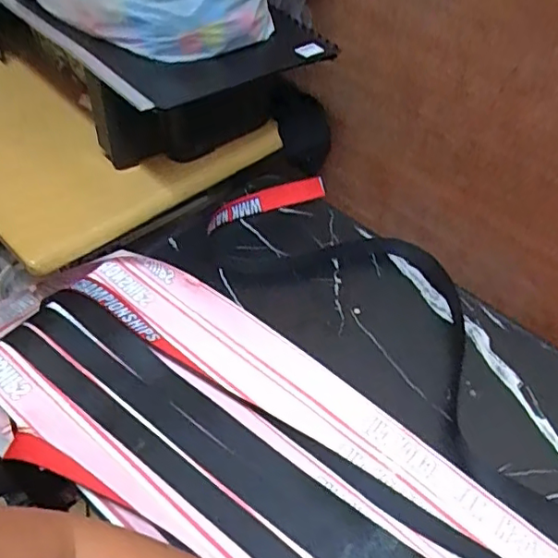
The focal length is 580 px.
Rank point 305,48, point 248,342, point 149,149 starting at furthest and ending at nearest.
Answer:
point 149,149 > point 305,48 > point 248,342

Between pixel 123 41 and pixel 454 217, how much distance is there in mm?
436

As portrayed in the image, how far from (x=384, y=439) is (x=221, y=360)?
0.164m

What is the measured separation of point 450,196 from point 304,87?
0.741 ft

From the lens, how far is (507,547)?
437 mm

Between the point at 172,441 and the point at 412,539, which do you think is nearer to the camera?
the point at 412,539

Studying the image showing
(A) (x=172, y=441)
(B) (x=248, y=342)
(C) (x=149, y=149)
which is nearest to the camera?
(A) (x=172, y=441)

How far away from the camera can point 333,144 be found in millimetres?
811

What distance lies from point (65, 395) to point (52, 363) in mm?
39

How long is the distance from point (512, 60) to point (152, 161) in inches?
15.93

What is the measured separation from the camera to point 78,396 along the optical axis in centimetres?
49.8

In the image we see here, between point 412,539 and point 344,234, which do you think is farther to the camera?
point 344,234

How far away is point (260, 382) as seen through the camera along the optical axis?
0.525 metres

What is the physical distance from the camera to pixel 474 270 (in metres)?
0.744

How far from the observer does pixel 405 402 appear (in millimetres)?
515

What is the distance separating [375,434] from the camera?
48.6cm

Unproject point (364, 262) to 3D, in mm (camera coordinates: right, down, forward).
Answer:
(93, -18, 626)

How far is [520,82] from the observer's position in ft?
1.967

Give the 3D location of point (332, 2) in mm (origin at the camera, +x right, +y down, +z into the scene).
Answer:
(65, -338, 703)

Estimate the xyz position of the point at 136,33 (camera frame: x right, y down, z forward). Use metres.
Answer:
(-0.152, -0.261, 0.612)

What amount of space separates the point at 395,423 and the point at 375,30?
0.455m

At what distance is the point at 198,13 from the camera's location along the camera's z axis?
22.81 inches
